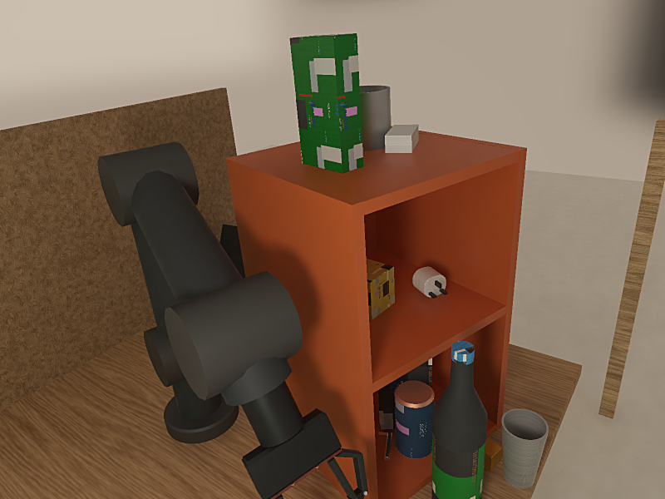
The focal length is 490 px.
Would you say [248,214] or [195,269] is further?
[248,214]

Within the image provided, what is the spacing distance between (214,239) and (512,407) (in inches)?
26.67

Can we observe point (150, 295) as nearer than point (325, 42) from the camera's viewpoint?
No

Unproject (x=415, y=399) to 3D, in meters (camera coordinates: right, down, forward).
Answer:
(0.135, 0.246, 0.807)

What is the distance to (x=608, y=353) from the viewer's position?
2.283m

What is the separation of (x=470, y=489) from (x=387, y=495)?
0.139 m

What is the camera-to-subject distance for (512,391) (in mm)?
1004

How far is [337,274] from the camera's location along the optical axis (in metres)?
0.608

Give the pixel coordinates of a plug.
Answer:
[430,282]

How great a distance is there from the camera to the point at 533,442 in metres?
0.743

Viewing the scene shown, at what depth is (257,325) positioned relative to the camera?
531 mm

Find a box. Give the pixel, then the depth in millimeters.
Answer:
(328,101), 626 millimeters

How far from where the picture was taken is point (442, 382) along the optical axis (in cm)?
99.7

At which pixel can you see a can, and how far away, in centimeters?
[414,419], 80.6 centimeters

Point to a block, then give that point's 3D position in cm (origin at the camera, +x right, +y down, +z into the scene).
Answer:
(401,139), at (10.1, -16.1, 72.1)

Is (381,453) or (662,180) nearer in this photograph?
(381,453)

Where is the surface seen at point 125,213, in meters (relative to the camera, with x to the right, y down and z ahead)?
(-0.307, -0.053, 0.729)

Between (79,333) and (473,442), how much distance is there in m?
0.940

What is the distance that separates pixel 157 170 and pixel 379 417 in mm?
573

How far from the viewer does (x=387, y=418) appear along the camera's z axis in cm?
90.3

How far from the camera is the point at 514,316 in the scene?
261.0 cm
